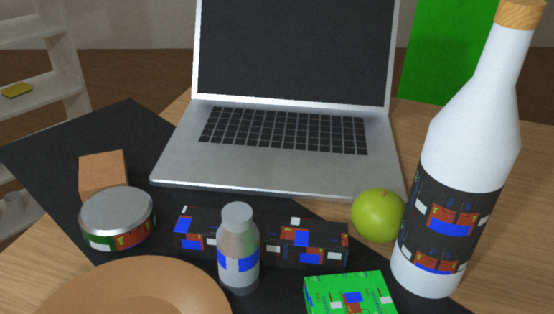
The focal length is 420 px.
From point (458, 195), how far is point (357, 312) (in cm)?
14.7

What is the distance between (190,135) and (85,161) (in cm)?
16.3

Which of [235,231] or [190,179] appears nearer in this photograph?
[235,231]

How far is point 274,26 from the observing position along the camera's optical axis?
74.0cm

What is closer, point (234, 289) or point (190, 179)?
point (234, 289)

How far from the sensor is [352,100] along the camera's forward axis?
744 mm

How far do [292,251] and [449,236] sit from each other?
6.36 inches

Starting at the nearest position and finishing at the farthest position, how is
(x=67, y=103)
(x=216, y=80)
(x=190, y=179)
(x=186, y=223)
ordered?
(x=186, y=223), (x=190, y=179), (x=216, y=80), (x=67, y=103)

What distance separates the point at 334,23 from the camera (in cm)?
73.2

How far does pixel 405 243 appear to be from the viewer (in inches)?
17.20

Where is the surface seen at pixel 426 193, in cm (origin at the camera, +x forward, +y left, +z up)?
(38.8, -13.9, -3.4)

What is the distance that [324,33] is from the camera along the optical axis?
28.94 inches

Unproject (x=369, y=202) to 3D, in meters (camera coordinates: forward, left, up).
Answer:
(0.482, -0.107, -0.053)

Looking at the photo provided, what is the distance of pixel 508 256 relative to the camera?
0.500 m

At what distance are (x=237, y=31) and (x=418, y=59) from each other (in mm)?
1386

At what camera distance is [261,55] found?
2.450ft

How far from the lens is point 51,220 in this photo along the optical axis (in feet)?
1.721

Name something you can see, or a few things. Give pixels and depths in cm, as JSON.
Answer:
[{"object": "box", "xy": [101, 173], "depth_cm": 54.8}, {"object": "bottle", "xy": [466, 159], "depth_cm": 34.5}, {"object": "can", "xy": [117, 218], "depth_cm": 48.1}]
